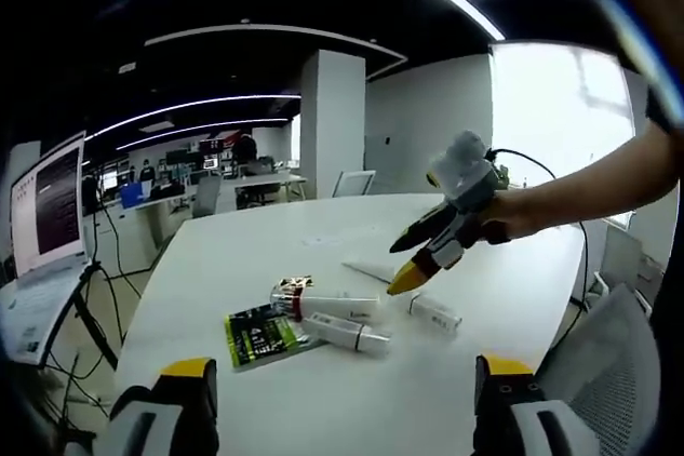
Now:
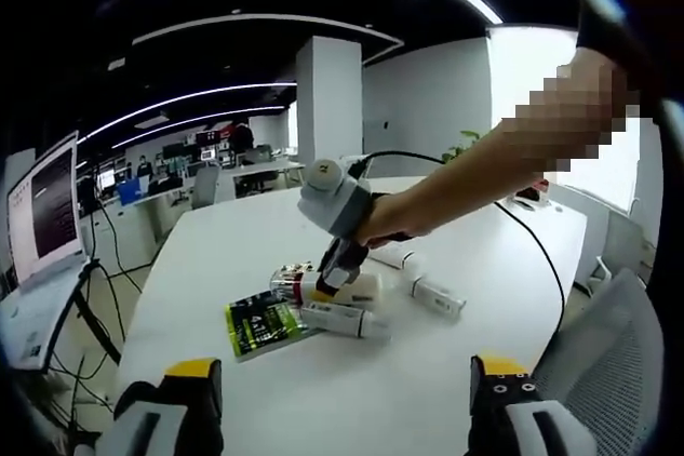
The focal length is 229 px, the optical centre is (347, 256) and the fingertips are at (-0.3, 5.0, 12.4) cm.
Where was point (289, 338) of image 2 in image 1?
[287, 351]
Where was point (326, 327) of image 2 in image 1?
[326, 339]
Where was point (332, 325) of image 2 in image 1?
[331, 337]
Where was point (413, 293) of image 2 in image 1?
[410, 310]
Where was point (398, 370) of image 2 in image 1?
[397, 382]
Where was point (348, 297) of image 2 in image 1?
[346, 313]
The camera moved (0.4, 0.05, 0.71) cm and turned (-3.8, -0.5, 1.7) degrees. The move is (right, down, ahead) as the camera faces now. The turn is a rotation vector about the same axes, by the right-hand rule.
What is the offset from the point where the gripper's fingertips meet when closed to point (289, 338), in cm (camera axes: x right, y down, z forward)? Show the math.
In image 1: (287, 351)
Lens distortion: small
Without the rotation = (287, 351) rotated by (3.8, 0.5, -1.7) degrees = (293, 335)
Parallax in x = 293 − 289 = 4 px, too small to triangulate
Depth by eye ≈ 27.9 cm
Right of the camera ≈ -7.6 cm
Down from the camera ≈ 10.8 cm
Offset = (right, down, depth) − fingertips = (-7.6, 10.8, 27.9) − (-0.3, 5.0, 12.4) = (-7.3, 5.8, 15.5) cm
Would the fingertips close on that exact spot? no
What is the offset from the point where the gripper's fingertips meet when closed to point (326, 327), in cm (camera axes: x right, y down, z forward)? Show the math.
In image 1: (326, 339)
Lens distortion: small
Without the rotation = (326, 339) rotated by (3.8, 0.5, -1.7) degrees = (331, 323)
Parallax in x = 331 − 326 = 5 px, too small to triangulate
Depth by eye ≈ 28.9 cm
Right of the camera ≈ -2.7 cm
Down from the camera ≈ 9.4 cm
Offset = (right, down, depth) − fingertips = (-2.7, 9.4, 28.9) − (-0.3, 5.0, 12.4) = (-2.4, 4.4, 16.5) cm
Would the fingertips close on that exact spot? no
